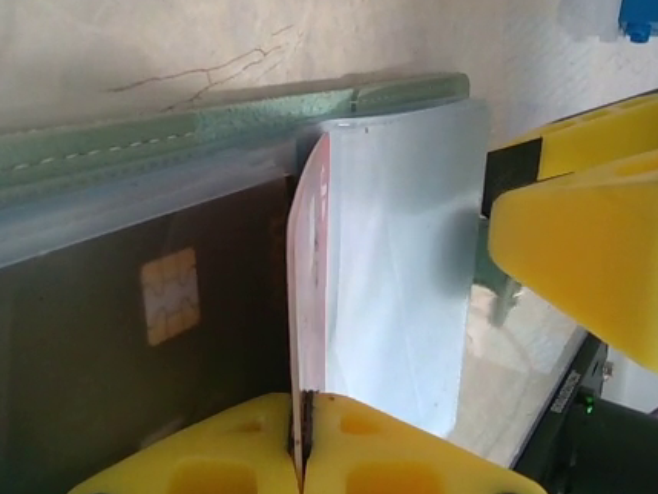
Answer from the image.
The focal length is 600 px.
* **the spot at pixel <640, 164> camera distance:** 11.5 centimetres
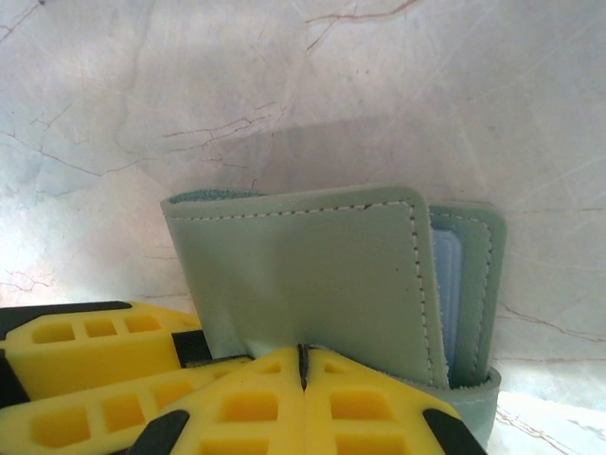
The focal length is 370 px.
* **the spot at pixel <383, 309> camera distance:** 8.0 centimetres
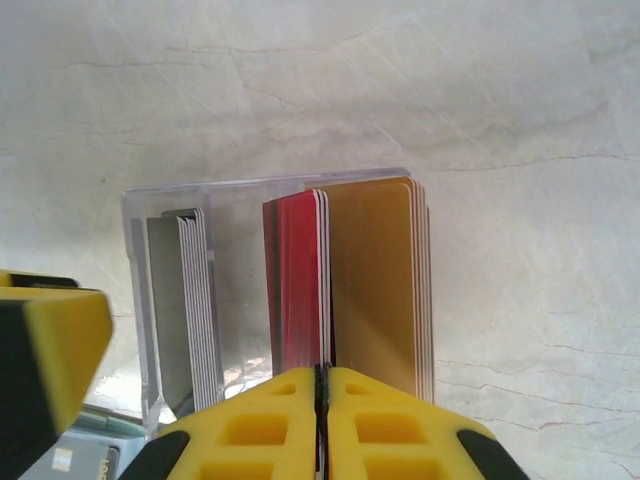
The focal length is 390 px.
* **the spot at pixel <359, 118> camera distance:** 17.9 centimetres
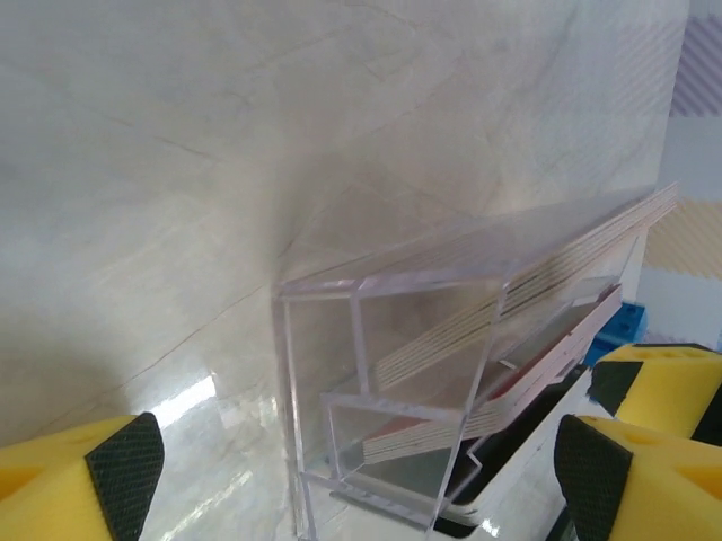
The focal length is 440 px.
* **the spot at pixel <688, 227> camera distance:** 48.5 centimetres
